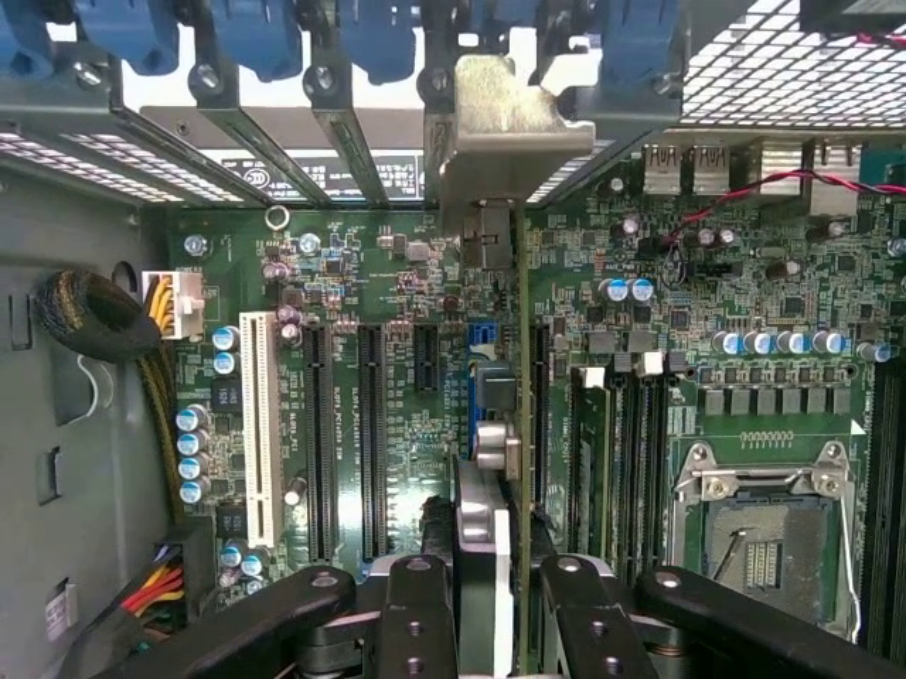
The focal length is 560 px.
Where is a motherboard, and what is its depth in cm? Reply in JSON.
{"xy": [702, 364], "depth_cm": 21.7}
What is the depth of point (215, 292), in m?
0.21
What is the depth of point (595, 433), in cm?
20.8
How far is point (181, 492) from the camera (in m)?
0.20
